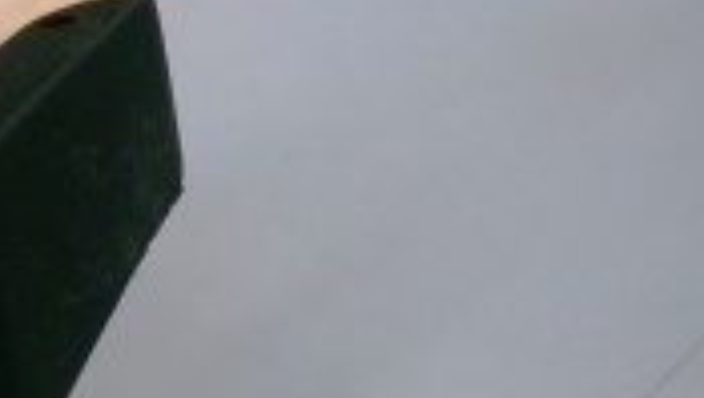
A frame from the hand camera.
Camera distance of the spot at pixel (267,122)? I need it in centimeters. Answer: 38.1 cm.
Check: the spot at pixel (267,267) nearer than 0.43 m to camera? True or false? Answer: True.
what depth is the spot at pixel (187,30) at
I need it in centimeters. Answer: About 41.8 cm from the camera.
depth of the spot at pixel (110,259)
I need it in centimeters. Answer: Depth: 8.7 cm.
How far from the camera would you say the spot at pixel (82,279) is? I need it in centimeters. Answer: Close to 8.3 cm.
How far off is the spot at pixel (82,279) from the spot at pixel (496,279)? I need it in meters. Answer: Estimated: 0.264 m.
